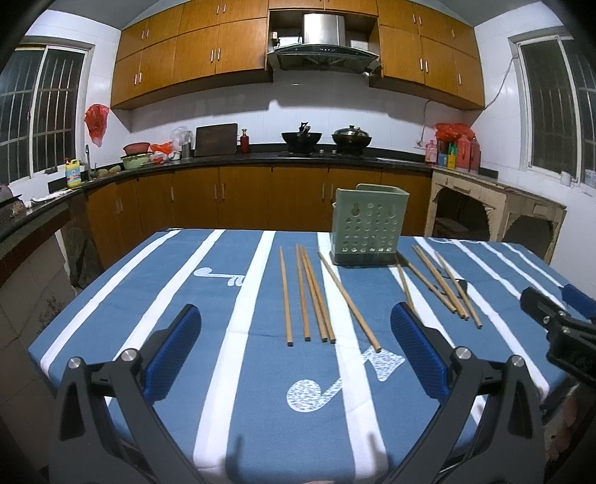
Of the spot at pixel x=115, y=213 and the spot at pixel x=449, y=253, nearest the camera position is the spot at pixel x=449, y=253.
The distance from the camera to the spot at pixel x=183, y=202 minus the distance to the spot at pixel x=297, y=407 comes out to 54.8 inches.
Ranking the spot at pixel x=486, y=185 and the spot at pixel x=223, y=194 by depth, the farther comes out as the spot at pixel x=223, y=194.
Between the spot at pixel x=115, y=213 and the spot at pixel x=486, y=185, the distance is 90.0 inches.
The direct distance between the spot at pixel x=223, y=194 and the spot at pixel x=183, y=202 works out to 13.5 inches.
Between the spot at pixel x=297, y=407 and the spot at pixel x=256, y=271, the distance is 10.0 inches.
